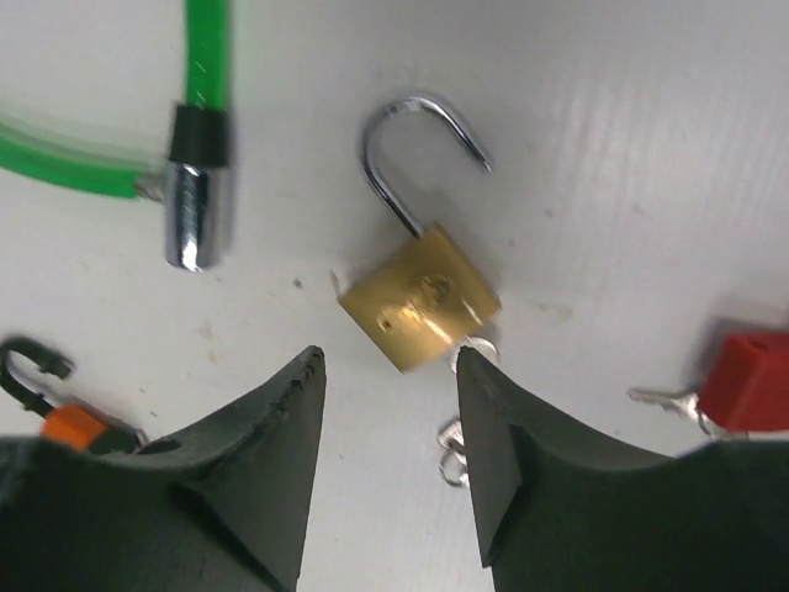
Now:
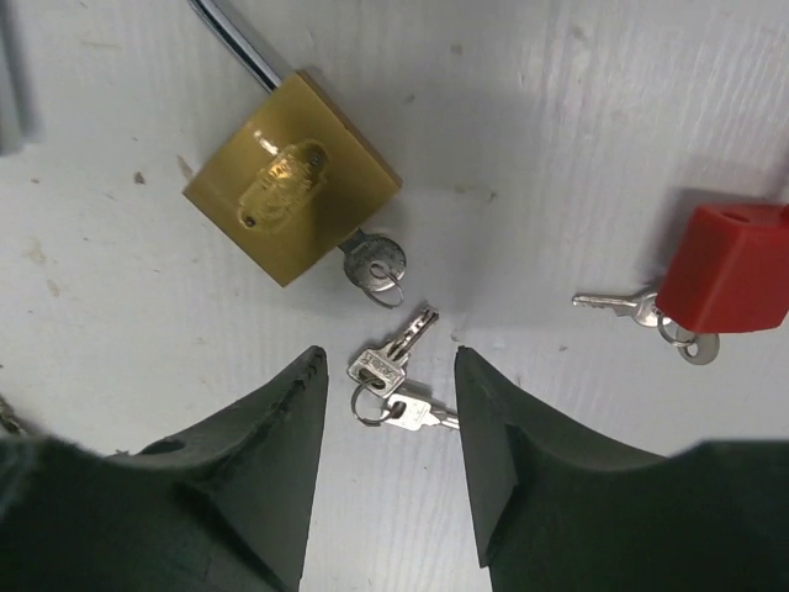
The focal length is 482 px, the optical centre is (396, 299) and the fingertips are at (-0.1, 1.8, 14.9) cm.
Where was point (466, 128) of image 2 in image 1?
[551, 266]
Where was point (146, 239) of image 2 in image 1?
[293, 326]
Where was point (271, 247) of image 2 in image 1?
[399, 344]
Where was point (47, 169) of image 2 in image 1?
[231, 273]
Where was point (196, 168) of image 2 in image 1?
[345, 280]
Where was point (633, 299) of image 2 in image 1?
[677, 397]
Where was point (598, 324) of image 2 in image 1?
[648, 416]
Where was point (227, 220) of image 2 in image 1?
[369, 322]
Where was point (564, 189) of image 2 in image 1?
[624, 311]
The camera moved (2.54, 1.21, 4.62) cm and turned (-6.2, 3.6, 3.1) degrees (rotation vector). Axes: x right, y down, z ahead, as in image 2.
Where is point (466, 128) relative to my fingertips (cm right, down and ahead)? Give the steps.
Match in image 1: (551, 266)
Lens distortion: small
Corrected for the turn = (551, 266) rotated by (6.2, -3.6, -3.1) degrees = (517, 207)
Disparity in y = 207 - 128 = 79 px
Pixels from centre = 207 - 299 = -92 px
Depth = (focal length * move down - pixels from centre * move ahead) / disparity = (482 * 1.21 - (-92) * 4.62) / 79 = (583.22 - (-425.04)) / 79 = 1008.26 / 79 = 12.8 cm
Right of the camera = (x - centre x) * depth / focal length = (466 - 396) * 12.8 / 482 = 1.9 cm
Down from the camera = (y - centre y) * depth / focal length = (128 - 299) * 12.8 / 482 = -4.5 cm
From the fingertips = (right, down, depth) - fingertips = (1.9, -4.5, 12.8) - (-0.1, 1.8, 14.9) = (2.0, -6.3, -2.1) cm
Between the fingers? no
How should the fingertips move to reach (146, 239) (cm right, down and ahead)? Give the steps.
Match in image 1: (293, 326)
Lens distortion: small
Corrected for the turn = (293, 326) rotated by (6.2, -3.6, -3.1) degrees = (261, 280)
Disparity in x = 261 - 146 = 115 px
Pixels from centre = 261 - 396 = -135 px
Depth = (focal length * move right - pixels from centre * move ahead) / disparity = (482 * 2.54 - (-135) * 4.62) / 115 = (1224.28 - (-623.7)) / 115 = 1847.98 / 115 = 16.1 cm
Right of the camera = (x - centre x) * depth / focal length = (146 - 396) * 16.1 / 482 = -8.4 cm
Down from the camera = (y - centre y) * depth / focal length = (239 - 299) * 16.1 / 482 = -2.0 cm
From the fingertips = (right, down, depth) - fingertips = (-8.4, -2.0, 16.1) - (-0.1, 1.8, 14.9) = (-8.3, -3.8, 1.2) cm
Between the fingers? no
